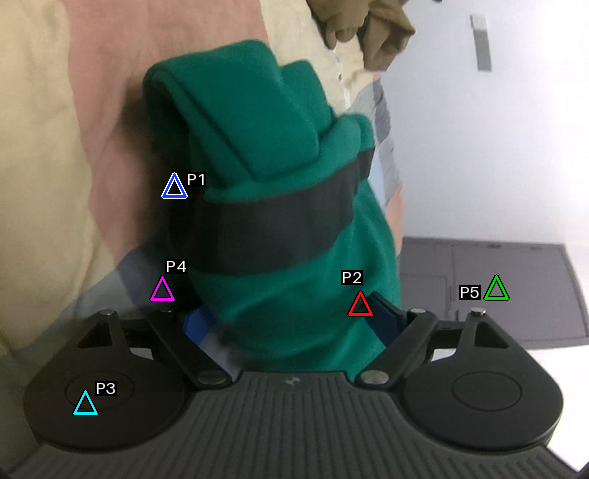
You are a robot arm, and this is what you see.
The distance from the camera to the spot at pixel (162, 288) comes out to 131 millimetres.
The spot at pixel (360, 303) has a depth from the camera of 130 millimetres.
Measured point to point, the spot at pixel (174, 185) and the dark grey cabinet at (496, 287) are 2008 millimetres apart.
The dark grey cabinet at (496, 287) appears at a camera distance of 1476 millimetres.
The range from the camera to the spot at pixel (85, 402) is 40 millimetres.
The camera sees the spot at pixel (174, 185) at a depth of 135 millimetres.
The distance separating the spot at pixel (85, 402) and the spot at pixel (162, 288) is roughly 93 millimetres.
